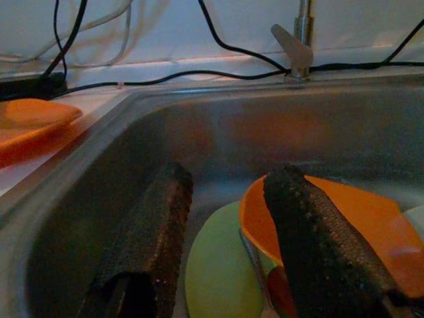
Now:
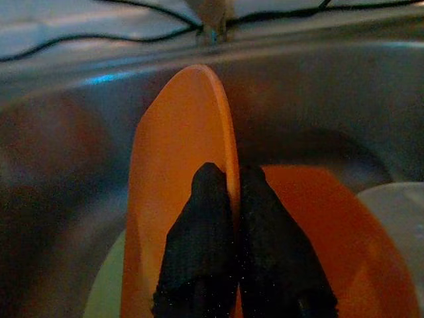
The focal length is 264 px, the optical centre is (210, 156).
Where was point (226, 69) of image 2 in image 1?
[305, 100]
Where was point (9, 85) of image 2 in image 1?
[158, 97]
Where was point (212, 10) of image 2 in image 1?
[303, 58]
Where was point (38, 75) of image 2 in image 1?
[174, 93]
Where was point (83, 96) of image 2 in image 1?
[204, 109]
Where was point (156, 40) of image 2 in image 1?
[253, 77]
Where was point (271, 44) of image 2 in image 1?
[344, 85]
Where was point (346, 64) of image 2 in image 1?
[405, 104]
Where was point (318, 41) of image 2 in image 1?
[383, 85]
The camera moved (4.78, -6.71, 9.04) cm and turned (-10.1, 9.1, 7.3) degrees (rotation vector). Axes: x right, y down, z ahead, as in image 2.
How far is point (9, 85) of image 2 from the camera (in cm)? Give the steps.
In image 1: (158, 97)
Lens distortion: small
Without the rotation = (158, 97) rotated by (10.1, -9.1, -7.3) degrees = (97, 52)
Shift in x = 97 − 9 = 88 px
Pixels from centre = 97 − 210 = -113 px
Depth = (focal length × move right − pixels from centre × move ahead) ÷ shift = (264 × 4.78 − (-113) × 9.04) ÷ 88 = (1261.92 − (-1021.52)) ÷ 88 = 2283.44 ÷ 88 = 25.9 cm
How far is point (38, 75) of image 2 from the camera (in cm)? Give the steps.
In image 1: (174, 93)
Lens distortion: small
Without the rotation = (174, 93) rotated by (10.1, -9.1, -7.3) degrees = (115, 46)
Shift in x = 115 − 38 = 77 px
Pixels from centre = 115 − 210 = -95 px
Depth = (focal length × move right − pixels from centre × move ahead) ÷ shift = (264 × 4.78 − (-95) × 9.04) ÷ 77 = (1261.92 − (-858.8)) ÷ 77 = 2120.72 ÷ 77 = 27.5 cm
